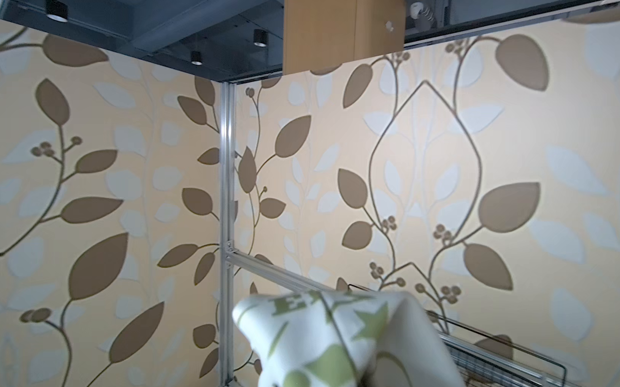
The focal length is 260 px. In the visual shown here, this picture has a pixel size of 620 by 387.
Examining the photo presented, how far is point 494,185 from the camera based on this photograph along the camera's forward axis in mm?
423

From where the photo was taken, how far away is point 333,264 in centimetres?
62.8

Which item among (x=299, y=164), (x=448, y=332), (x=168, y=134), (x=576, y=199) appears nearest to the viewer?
(x=576, y=199)

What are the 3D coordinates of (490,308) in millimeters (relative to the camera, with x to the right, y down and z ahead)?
(315, 187, 445)

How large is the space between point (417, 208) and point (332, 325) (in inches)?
18.50

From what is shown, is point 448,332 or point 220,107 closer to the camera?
point 448,332

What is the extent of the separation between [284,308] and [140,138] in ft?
2.427

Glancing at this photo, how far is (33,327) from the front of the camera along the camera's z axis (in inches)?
22.02

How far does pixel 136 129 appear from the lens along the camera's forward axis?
654 mm

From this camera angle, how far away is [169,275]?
763 millimetres

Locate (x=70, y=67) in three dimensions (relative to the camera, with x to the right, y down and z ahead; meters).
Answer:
(-0.512, -0.253, 0.553)

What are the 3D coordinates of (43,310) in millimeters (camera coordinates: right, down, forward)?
(-561, 231, 568)

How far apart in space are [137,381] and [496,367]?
86.6cm

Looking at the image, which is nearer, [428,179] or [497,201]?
[497,201]

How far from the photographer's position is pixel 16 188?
51.6 centimetres

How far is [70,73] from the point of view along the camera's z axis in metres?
0.554

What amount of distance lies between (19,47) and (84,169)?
235mm

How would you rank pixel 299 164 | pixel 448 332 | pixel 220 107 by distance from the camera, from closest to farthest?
pixel 448 332
pixel 299 164
pixel 220 107

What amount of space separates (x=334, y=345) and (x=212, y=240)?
85.7 centimetres

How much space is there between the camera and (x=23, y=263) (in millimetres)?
536

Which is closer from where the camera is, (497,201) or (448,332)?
(497,201)

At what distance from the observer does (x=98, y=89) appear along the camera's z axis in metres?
0.590

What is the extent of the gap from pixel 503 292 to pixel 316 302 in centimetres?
49.3
